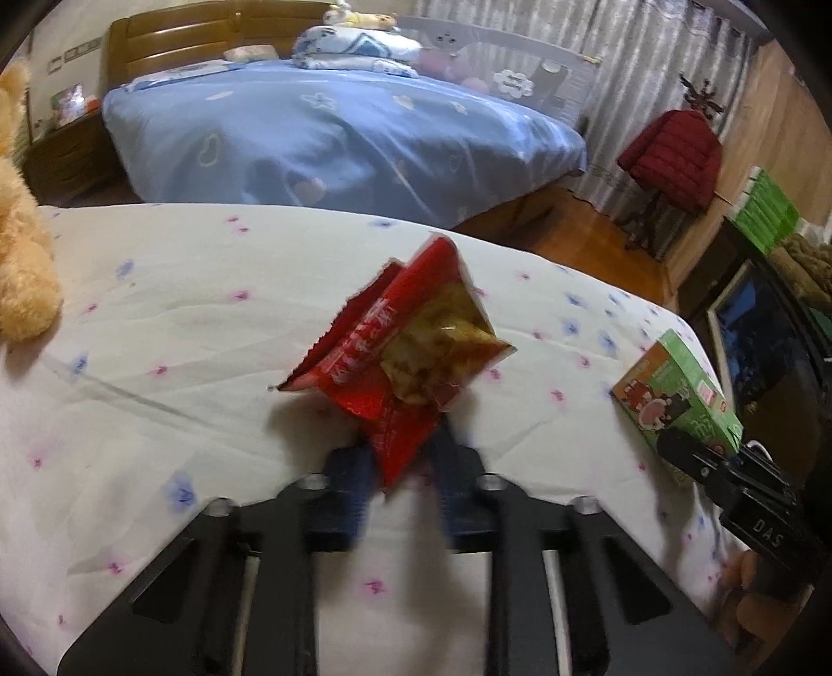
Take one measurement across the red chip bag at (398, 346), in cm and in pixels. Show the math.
True size ≈ 4.2 cm
Edges: (347, 300), (454, 396)
Size in the image = √((454 − 347)² + (396 − 300)²) = 144 px
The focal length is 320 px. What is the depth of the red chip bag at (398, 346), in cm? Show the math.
Depth = focal length × true size / size in the image = 320 × 4.2 / 144 = 9.3 cm
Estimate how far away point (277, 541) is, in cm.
5.6
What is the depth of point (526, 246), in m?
1.232
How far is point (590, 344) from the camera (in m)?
0.181
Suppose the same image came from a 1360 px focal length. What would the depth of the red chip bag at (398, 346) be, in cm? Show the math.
Depth = focal length × true size / size in the image = 1360 × 4.2 / 144 = 39.7 cm
